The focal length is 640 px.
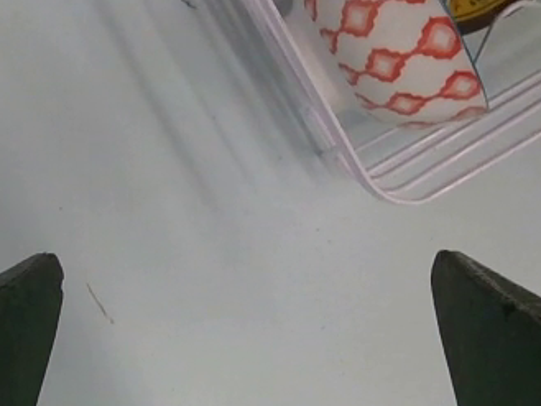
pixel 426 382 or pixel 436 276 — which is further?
pixel 426 382

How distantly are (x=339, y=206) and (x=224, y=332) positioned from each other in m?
0.094

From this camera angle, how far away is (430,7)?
0.764 feet

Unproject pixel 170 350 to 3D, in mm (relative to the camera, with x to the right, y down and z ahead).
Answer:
(-54, 80, 346)

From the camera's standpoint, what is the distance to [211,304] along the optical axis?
0.349m

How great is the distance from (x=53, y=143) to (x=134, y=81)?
2.17 inches

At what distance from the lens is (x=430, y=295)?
1.193ft

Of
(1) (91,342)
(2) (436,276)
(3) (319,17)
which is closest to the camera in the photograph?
(2) (436,276)

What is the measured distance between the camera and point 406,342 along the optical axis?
1.186ft

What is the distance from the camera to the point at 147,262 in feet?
1.134

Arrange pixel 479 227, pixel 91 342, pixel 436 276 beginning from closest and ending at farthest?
pixel 436 276 < pixel 91 342 < pixel 479 227

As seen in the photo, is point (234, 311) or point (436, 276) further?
point (234, 311)

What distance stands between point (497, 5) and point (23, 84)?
0.860 feet

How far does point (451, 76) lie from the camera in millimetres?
247

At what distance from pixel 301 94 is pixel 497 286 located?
0.255 metres

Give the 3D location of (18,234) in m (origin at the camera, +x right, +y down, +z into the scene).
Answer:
(-0.134, 0.017, 0.338)

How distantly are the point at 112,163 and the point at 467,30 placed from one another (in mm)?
211

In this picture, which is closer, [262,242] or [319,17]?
[319,17]

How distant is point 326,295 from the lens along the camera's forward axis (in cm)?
35.7

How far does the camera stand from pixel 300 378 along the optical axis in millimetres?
353

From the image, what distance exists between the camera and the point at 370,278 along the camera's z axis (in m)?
0.360

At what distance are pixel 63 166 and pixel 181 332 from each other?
110 mm

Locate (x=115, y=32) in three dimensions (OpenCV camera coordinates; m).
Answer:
(-0.085, -0.094, 0.348)
